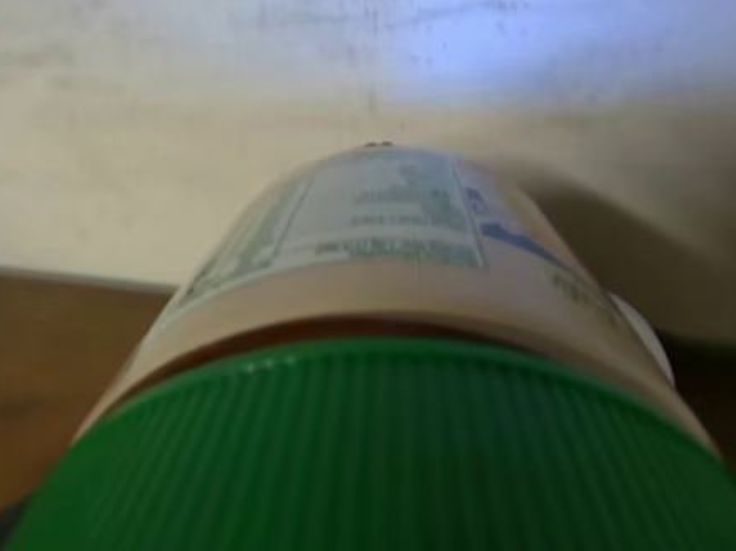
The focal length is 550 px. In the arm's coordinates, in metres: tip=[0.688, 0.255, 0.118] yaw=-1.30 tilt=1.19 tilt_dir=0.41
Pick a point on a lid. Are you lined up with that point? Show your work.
Lid: pixel (410, 444)
Going straight down, the gripper lands at: (376, 445)
Gap right in the picture ≈ 0.018 m
Gap up in the picture ≈ -0.020 m
Picture right, in the arm's axes = (cos(yaw), sin(yaw)) = (cos(-1.30), sin(-1.30)) = (0.267, -0.964)
Picture up, in the arm's axes = (-sin(yaw), cos(yaw)) = (0.964, 0.267)
Move = gap right × picture right + gap up × picture up = 0.018 × (0.267, -0.964) + (-0.020) × (0.964, 0.267) = (-0.014, -0.023) m
Goal = tip + move = (0.688, 0.255) + (-0.014, -0.023) = (0.674, 0.232) m
Distance to move = √((-0.014)² + (-0.023)²) = 0.027 m
Lined up (within 0.02 m)? 0.027 ≥ 0.02, so no
